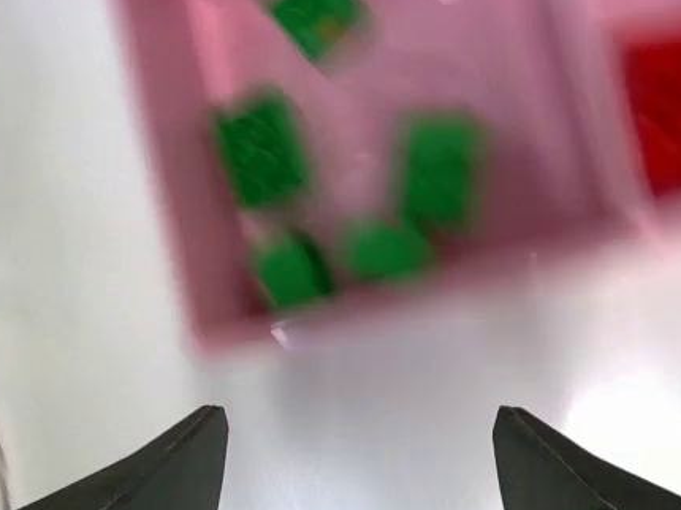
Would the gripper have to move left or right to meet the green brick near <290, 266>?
left

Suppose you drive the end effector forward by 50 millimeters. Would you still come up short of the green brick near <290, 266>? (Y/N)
Y

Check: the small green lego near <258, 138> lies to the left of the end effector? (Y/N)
Y

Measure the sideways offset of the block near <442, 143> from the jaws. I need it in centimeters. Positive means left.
-3

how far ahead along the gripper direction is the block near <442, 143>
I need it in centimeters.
14

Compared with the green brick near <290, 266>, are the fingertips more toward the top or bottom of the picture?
bottom

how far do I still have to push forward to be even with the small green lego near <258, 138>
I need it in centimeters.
15

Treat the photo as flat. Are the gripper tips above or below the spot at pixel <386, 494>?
above

